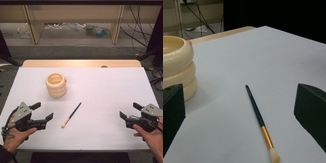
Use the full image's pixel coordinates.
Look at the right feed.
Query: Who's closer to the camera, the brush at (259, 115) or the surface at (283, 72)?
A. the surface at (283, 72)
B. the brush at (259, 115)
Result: B. the brush at (259, 115)
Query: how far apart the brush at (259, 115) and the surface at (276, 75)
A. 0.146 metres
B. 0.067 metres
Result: A. 0.146 metres
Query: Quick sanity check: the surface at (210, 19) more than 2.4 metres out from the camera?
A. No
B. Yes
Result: A. No
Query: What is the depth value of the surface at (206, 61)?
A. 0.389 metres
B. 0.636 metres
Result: A. 0.389 metres
